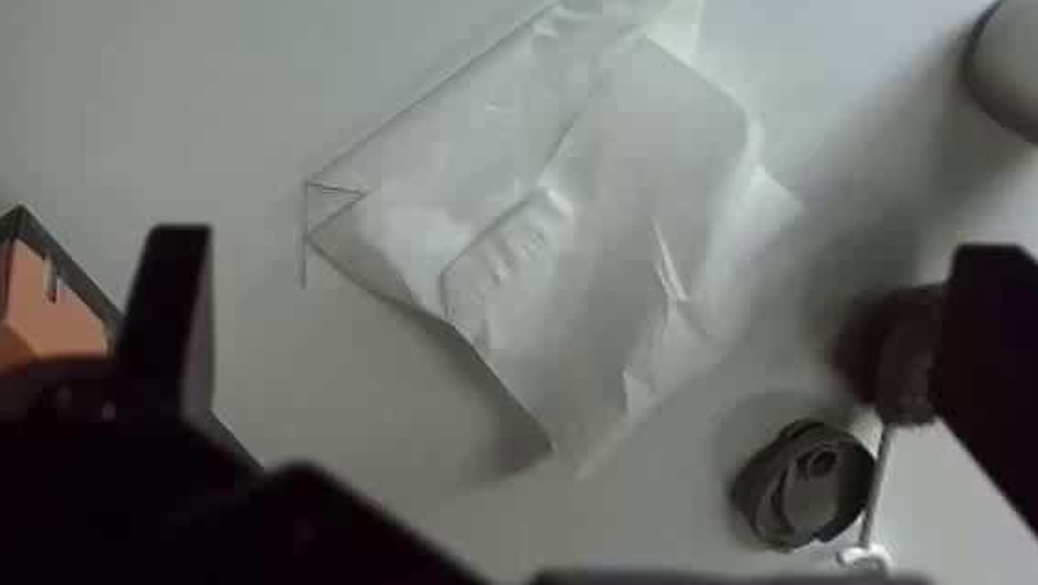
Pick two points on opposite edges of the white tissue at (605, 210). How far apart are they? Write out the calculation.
True size ≈ 21.7 cm
Edges: (489, 50), (715, 361)
Size in the image = √((715 − 489)² + (361 − 50)²) = 384 px
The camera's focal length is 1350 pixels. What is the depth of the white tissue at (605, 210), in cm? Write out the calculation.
Distance from the camera = focal length × true size ÷ size in the image = 1350 × 21.7 ÷ 384 = 76.3 cm
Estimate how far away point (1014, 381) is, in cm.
14.4
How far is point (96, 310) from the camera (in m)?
0.70
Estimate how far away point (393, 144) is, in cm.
71.4
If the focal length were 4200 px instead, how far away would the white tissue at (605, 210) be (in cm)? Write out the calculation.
Distance from the camera = focal length × true size ÷ size in the image = 4200 × 21.7 ÷ 384 = 237.3 cm
